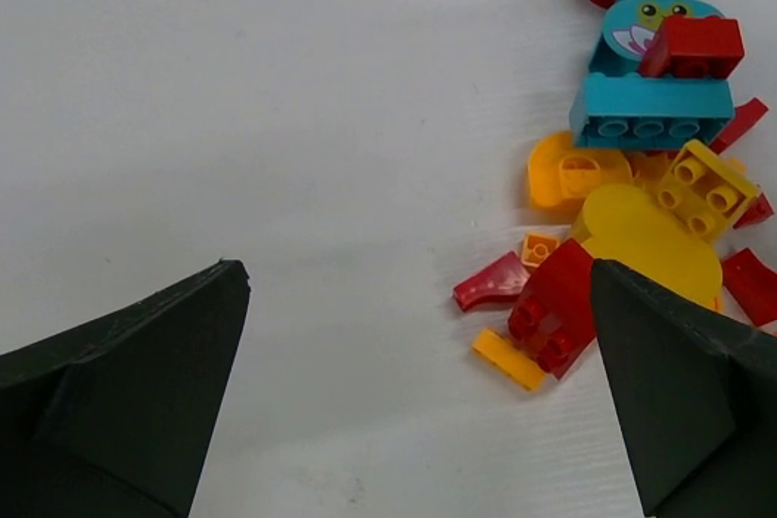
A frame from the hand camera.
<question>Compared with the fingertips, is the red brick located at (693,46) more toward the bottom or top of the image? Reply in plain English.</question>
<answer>The red brick located at (693,46) is closer to the top edge than the fingertips.</answer>
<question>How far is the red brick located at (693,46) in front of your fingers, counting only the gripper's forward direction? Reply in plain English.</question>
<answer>Still 12.1 centimetres.</answer>
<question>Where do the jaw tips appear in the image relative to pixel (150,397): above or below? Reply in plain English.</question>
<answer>In the image, the jaw tips are above pixel (150,397).</answer>
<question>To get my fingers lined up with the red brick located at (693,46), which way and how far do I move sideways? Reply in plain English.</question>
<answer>Roughly 11.4 centimetres right.</answer>
